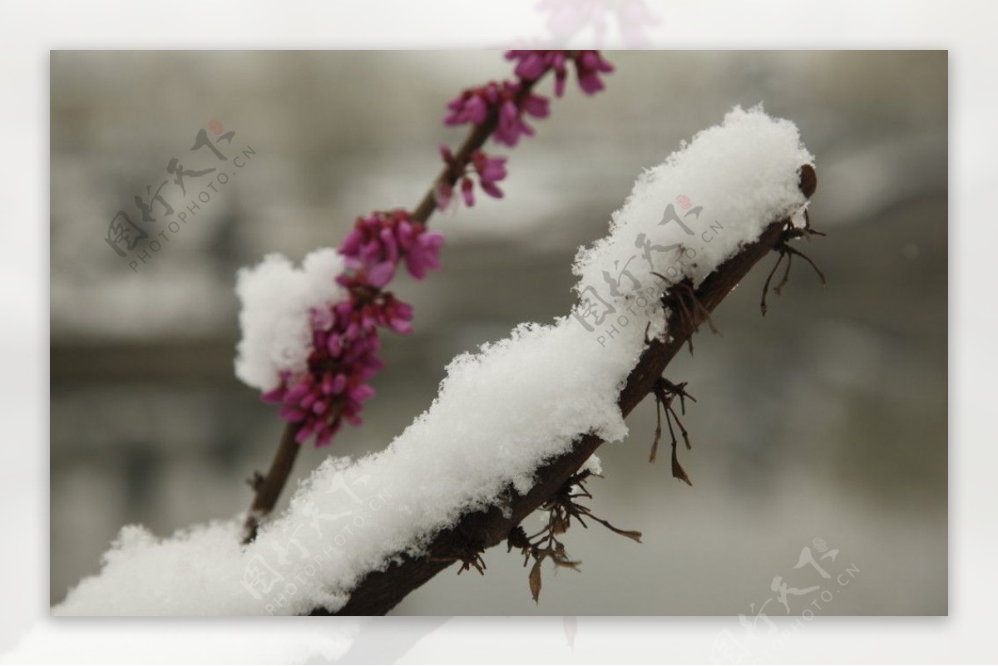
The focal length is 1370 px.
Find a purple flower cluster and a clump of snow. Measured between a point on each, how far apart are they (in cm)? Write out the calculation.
Purple flower cluster: at (412, 249), depth ~ 34.5 cm
Clump of snow: at (468, 408), depth ~ 31.4 cm
Difference in the image plane ~ 4.1 cm
Depth difference = 34.5 - 31.4 = 3.1 cm
Straight-line distance = sqrt(difference in the image plane**2 + depth difference**2) = sqrt(4.1**2 + 3.1**2) = 5.1 cm
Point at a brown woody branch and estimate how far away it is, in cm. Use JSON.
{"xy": [563, 466], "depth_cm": 29.0}
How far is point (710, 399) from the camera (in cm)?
34.9
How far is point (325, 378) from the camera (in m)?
0.331
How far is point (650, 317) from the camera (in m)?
0.288
